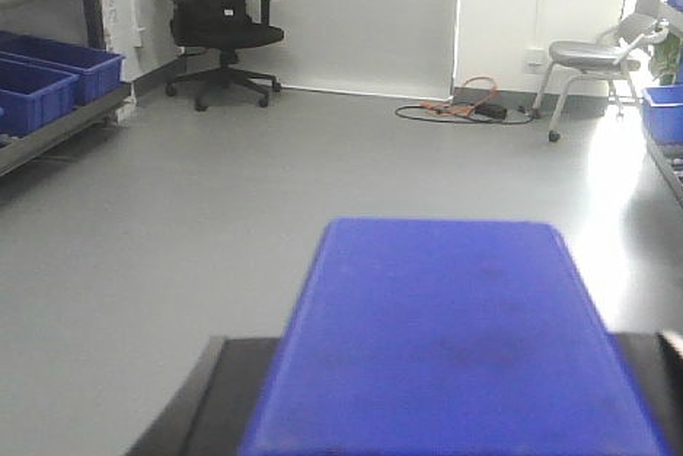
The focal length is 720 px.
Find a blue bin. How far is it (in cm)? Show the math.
Location: (466, 421)
Edges: (262, 389), (637, 389)
Size in the image = 637 − 262 = 375 px
Real size ≈ 3.9 cm
Depth = focal length × real size / size in the image = 720 × 3.9 / 375 = 7.5 cm
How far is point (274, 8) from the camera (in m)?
3.976
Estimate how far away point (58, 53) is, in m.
3.042
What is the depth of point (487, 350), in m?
0.081
